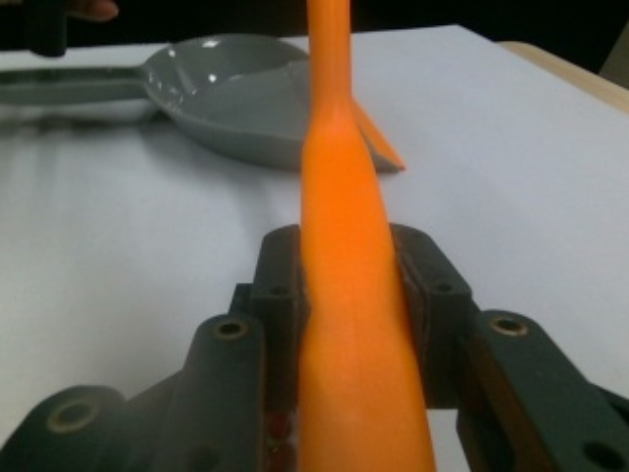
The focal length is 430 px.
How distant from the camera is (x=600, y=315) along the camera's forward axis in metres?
0.181

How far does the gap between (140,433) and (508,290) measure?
17.0 centimetres

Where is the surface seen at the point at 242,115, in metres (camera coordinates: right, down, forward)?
(-0.051, -0.086, 0.303)

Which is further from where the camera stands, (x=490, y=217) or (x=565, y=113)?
(x=565, y=113)

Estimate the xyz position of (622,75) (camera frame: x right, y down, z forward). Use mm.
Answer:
(941, -491, 1322)

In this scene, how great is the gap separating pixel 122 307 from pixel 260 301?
12.0 cm

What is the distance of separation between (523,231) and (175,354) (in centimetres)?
17.8

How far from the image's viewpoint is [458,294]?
7.5 centimetres

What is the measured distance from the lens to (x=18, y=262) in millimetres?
189

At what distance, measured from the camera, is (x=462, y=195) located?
0.797 feet

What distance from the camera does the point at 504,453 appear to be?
62mm

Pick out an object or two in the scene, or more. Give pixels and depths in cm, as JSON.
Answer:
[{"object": "orange handle", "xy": [350, 295], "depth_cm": 8.3}]

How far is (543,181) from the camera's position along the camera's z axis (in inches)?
10.13

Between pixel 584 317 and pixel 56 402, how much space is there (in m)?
0.192

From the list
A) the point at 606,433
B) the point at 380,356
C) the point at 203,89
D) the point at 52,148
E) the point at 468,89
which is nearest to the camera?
the point at 606,433

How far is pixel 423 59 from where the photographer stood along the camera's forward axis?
0.410m

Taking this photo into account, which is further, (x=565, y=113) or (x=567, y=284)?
(x=565, y=113)

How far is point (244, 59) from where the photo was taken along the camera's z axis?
13.93 inches
